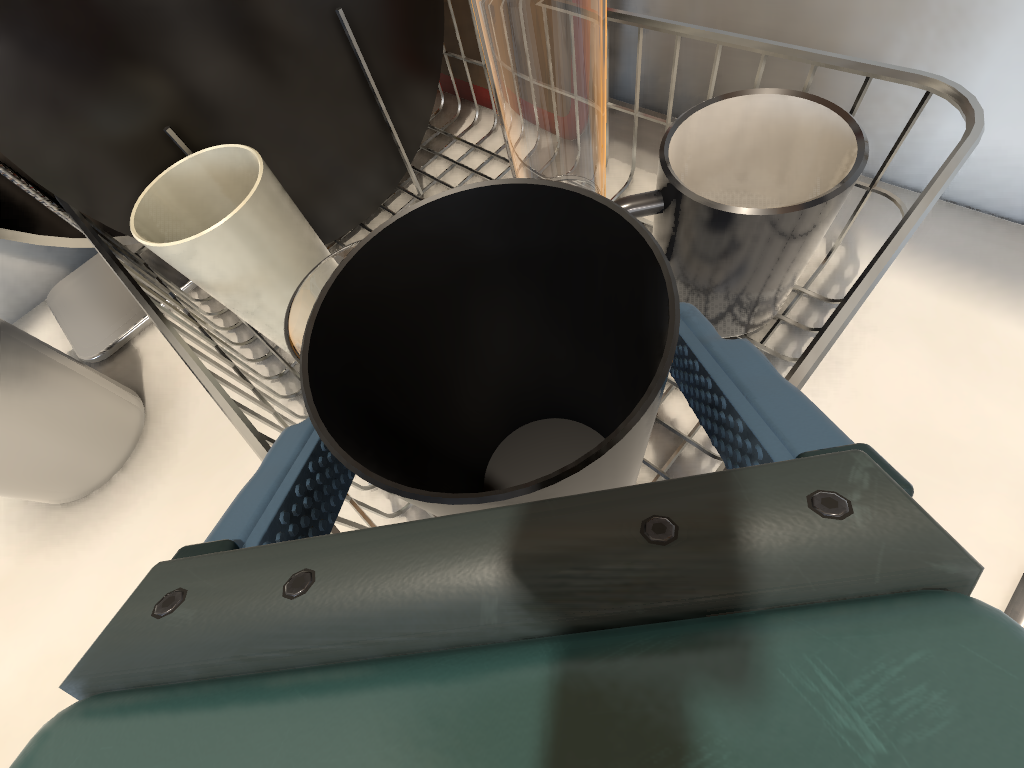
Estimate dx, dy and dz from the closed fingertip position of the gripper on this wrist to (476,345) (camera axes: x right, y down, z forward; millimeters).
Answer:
(-13, -8, 24)

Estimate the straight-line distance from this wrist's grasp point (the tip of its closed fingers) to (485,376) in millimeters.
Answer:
44

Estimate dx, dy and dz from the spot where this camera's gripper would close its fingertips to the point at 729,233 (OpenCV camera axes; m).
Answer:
(0.093, -0.057, 0.036)

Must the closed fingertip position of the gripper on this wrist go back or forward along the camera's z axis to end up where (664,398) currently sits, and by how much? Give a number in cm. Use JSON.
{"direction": "forward", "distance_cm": 10.1}

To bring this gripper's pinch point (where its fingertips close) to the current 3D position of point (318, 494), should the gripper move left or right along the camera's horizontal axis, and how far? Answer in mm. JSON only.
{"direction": "left", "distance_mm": 49}

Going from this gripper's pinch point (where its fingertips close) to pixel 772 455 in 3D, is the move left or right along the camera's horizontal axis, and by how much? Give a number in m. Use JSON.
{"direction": "right", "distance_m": 0.048}

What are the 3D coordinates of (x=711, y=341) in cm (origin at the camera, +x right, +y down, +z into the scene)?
(5.2, -1.1, 11.5)

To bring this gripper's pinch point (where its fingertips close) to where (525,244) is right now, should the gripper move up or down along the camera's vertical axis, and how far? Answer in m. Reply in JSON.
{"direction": "up", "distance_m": 0.036}

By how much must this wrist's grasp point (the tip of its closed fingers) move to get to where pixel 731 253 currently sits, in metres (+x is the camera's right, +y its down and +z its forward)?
(0.098, -0.051, 0.045)

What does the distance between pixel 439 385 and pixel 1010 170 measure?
0.340 m

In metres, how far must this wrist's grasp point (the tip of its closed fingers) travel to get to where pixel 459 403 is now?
0.048

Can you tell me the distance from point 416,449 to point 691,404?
3.59 inches

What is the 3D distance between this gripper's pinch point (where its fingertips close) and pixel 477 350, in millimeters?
30

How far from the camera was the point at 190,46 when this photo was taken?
224 mm

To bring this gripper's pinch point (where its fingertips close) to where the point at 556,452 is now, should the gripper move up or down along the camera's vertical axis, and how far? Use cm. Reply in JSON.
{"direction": "down", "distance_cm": 4.4}

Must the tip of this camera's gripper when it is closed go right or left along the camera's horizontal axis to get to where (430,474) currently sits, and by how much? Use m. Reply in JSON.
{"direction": "left", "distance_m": 0.029}

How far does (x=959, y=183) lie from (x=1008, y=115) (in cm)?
4.2

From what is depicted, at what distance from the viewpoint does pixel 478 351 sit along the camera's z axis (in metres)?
0.180

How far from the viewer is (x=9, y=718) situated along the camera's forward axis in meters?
0.244

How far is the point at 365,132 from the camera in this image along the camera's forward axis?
1.047ft
